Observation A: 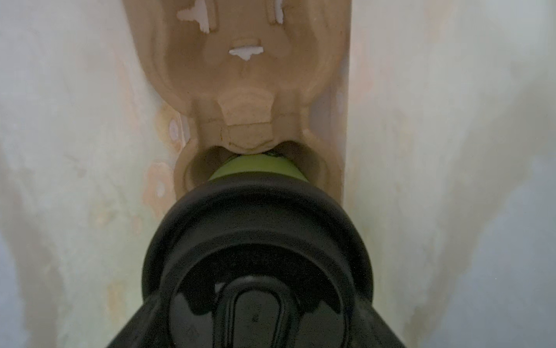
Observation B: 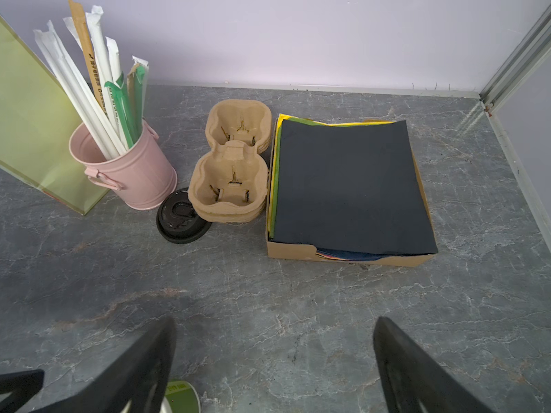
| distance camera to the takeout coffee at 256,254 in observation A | 3 inches |
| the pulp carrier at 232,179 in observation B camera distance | 14 inches |
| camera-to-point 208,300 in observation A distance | 3 inches |
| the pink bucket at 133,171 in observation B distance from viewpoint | 12 inches |
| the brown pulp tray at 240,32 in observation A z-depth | 6 inches |
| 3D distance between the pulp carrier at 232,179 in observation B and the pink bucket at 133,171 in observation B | 5 inches |
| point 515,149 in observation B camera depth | 17 inches |
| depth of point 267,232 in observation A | 3 inches |
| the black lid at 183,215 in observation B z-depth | 14 inches |
